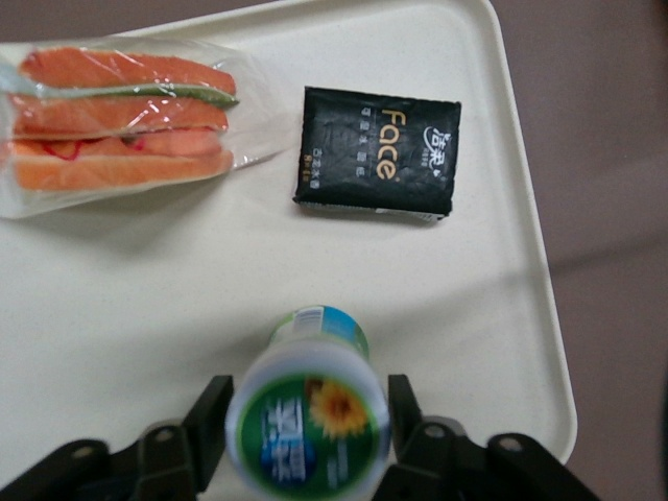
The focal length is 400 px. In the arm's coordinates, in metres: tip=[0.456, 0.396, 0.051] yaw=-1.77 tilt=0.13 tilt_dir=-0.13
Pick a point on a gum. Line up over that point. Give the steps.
Gum: pixel (307, 426)
Going straight down, the gripper lands at: (313, 389)
Gap right in the image ≈ 0.001 m
Gap up in the image ≈ -0.002 m
Image right, in the arm's axes = (cos(yaw), sin(yaw)) = (cos(-1.77), sin(-1.77)) = (-0.198, -0.980)
Image up, in the arm's axes = (-sin(yaw), cos(yaw)) = (0.980, -0.198)
Move = gap right × image right + gap up × image up = 0.001 × (-0.198, -0.980) + (-0.002) × (0.980, -0.198) = (-0.002, -0.001) m
New position = tip + move = (0.456, 0.396) + (-0.002, -0.001) = (0.454, 0.395) m
Distance to move = √((-0.002)² + (-0.001)²) = 0.002 m
Lined up before moving (within 0.02 m)? 0.002 < 0.02, so yes
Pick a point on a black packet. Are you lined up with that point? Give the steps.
Black packet: pixel (376, 154)
Going straight down, the gripper lands at: (313, 389)
Gap right in the image ≈ 0.029 m
Gap up in the image ≈ 0.096 m
Image right, in the arm's axes = (cos(yaw), sin(yaw)) = (cos(-1.77), sin(-1.77)) = (-0.198, -0.980)
Image up, in the arm's axes = (-sin(yaw), cos(yaw)) = (0.980, -0.198)
Move = gap right × image right + gap up × image up = 0.029 × (-0.198, -0.980) + 0.096 × (0.980, -0.198) = (0.088, -0.047) m
New position = tip + move = (0.456, 0.396) + (0.088, -0.047) = (0.544, 0.349) m
Distance to move = √(0.088² + (-0.047)²) = 0.100 m
Lined up (within 0.02 m)? 0.100 ≥ 0.02, so no
